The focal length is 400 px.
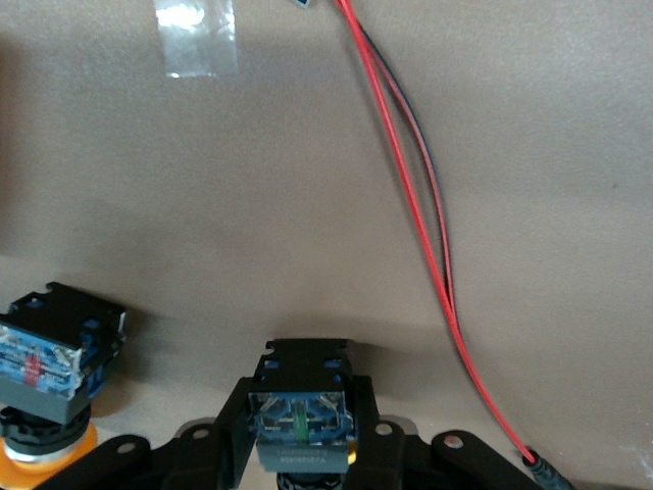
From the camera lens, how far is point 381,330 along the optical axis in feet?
0.496

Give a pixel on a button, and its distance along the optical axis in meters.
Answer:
(302, 409), 0.133 meters

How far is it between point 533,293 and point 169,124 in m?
0.137

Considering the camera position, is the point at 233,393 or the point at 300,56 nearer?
the point at 300,56

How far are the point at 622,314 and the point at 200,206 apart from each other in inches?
6.04

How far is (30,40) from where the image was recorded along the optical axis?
0.405 feet

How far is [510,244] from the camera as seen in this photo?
0.434 ft

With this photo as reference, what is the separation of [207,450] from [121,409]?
0.105 metres

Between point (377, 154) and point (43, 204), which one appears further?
point (43, 204)

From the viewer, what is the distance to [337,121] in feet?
0.403

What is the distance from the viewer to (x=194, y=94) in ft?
0.408

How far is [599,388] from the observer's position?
0.494 ft

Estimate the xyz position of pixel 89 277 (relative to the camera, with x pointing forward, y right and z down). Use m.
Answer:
(0.158, -0.097, 0.011)

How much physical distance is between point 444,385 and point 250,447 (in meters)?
0.079

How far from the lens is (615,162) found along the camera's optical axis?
4.66 inches

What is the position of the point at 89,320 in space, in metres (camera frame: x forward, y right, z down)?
(0.151, -0.092, 0.027)

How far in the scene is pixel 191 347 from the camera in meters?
0.166
